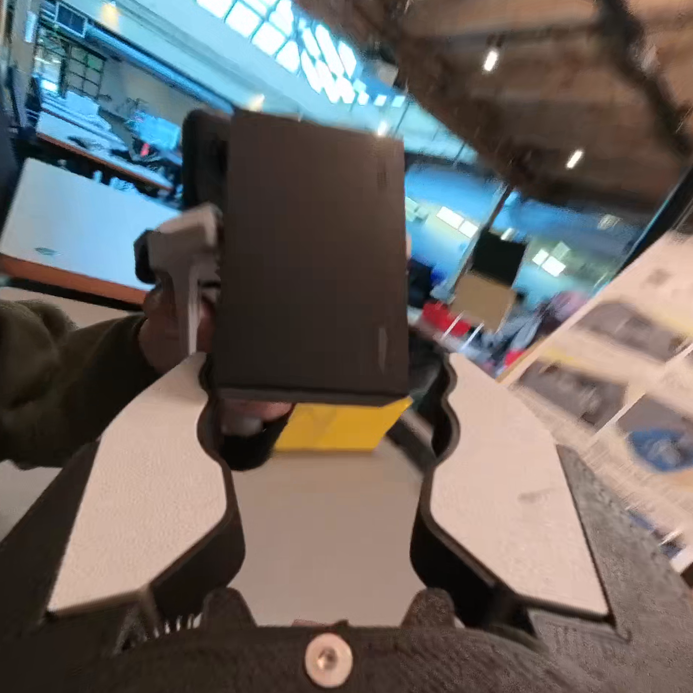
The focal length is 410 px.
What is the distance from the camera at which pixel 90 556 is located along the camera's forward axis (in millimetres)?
61

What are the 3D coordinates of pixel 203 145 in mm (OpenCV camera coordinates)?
(-80, -109, 230)

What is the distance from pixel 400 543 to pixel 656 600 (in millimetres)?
463

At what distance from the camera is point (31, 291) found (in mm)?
698

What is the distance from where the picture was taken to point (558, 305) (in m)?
2.68

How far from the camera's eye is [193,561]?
63 millimetres

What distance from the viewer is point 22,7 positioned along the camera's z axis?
187.12 inches

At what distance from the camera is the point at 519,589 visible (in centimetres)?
6.0

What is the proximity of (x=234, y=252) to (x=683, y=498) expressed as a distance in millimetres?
541

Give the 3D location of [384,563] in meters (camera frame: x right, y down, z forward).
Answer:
(0.040, 0.242, 0.432)

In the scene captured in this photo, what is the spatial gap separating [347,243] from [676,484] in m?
0.52

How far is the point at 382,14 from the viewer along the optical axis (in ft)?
16.93

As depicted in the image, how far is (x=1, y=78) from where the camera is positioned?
1.17 m
